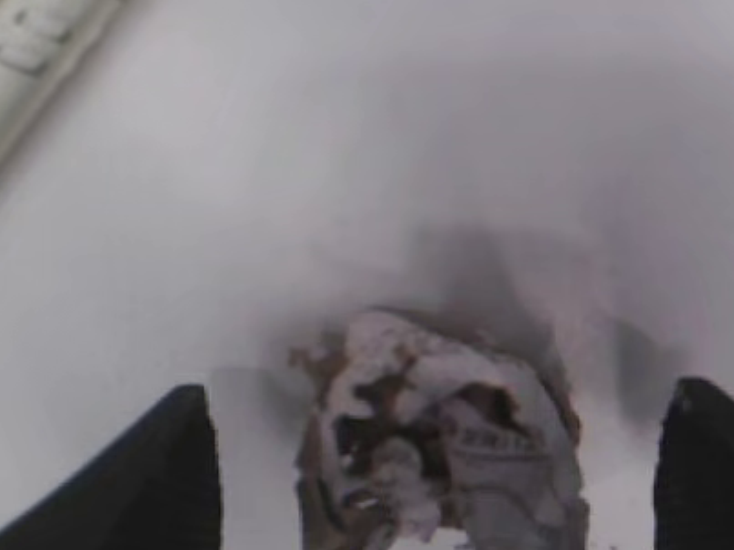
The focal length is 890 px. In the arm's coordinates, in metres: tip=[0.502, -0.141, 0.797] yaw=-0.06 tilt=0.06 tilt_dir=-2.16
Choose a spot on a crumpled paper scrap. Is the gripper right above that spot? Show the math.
Crumpled paper scrap: pixel (438, 481)
Spot straight below the gripper: (432, 408)
Gap right in the picture ~ 0.001 m
Gap up in the picture ~ -0.001 m
Picture right, in the arm's axes = (cos(yaw), sin(yaw)) = (cos(-0.06), sin(-0.06)) = (0.998, -0.060)
Picture up, in the arm's axes = (-sin(yaw), cos(yaw)) = (0.060, 0.998)
Move = gap right * picture right + gap up * picture up = 0.001 * (0.998, -0.060) + (-0.001) * (0.060, 0.998) = (0.001, -0.001) m
Goal = tip + move = (0.502, -0.141) + (0.001, -0.001) = (0.503, -0.142) m
Distance to move = sqrt(0.001**2 + (-0.001)**2) = 0.001 m
Lined up (within 0.02 m)? 0.001 < 0.02, so yes
